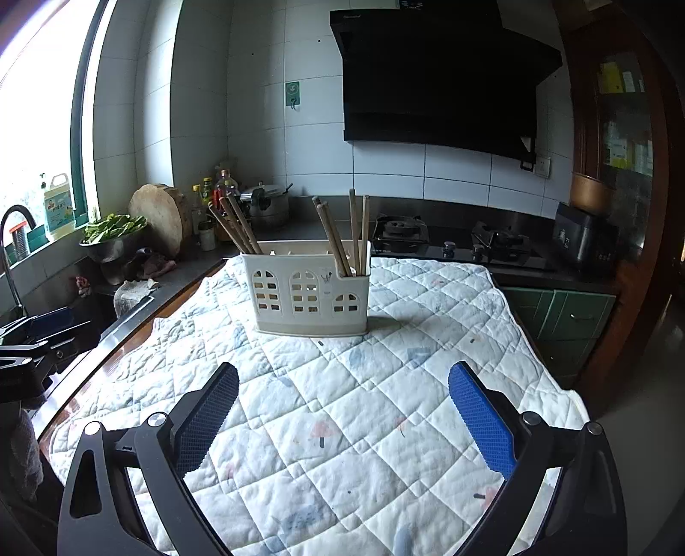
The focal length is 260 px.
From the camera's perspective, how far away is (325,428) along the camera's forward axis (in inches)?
10.73

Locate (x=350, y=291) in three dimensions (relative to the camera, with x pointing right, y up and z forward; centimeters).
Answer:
(1.4, 0.0, 39.1)

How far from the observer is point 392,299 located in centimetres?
52.5

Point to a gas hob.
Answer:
(453, 239)

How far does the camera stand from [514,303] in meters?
0.72

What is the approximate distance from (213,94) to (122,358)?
121.6 centimetres

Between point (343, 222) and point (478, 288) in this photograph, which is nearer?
point (478, 288)

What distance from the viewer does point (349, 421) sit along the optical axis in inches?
11.07

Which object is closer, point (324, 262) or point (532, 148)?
point (324, 262)

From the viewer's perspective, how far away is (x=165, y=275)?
718 mm

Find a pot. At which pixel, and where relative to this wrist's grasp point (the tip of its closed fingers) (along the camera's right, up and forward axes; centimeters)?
(266, 205), offset (-29.6, 37.5, 84.3)

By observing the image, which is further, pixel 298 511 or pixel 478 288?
pixel 478 288

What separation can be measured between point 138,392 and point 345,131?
1.13 m

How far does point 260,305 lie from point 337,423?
0.23 m

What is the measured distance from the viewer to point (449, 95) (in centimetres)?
80.4

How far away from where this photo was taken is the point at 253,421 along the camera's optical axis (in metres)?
0.28

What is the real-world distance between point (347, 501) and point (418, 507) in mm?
68

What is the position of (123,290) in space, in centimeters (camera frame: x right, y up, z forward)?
(-66.2, 0.4, 60.2)

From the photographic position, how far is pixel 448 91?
79.5 cm
